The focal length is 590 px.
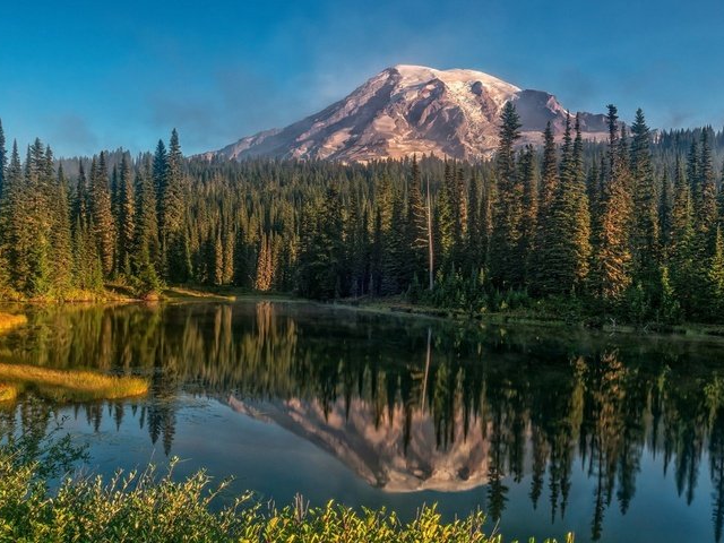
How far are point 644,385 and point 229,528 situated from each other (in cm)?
3191

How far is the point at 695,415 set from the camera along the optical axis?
96.4 ft

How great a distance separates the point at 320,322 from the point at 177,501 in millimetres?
63312

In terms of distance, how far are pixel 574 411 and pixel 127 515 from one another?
998 inches

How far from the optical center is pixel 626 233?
75.4 meters

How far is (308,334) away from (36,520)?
5161 cm

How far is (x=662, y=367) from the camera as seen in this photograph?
41.6 meters

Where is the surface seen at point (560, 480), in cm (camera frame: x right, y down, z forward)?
(695, 732, 2084)

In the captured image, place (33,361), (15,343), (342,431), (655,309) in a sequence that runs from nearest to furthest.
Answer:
(342,431)
(33,361)
(15,343)
(655,309)

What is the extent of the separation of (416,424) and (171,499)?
65.6 feet

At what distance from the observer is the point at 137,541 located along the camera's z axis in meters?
8.31

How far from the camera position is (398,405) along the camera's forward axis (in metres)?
31.4

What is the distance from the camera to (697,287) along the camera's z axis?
62861 mm

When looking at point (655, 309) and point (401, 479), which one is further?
point (655, 309)

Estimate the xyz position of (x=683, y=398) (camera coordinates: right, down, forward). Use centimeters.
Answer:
(1753, 695, 3258)

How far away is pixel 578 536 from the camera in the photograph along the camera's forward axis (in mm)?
16355

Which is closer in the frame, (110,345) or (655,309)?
(110,345)

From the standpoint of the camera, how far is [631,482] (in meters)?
20.9

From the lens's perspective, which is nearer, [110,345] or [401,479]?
[401,479]

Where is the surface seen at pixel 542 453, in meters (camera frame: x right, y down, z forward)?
(7.19, 7.25, 23.70)

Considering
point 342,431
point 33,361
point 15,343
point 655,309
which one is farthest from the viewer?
point 655,309

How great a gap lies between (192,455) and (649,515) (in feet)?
51.8

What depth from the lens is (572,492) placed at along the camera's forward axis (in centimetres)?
1973
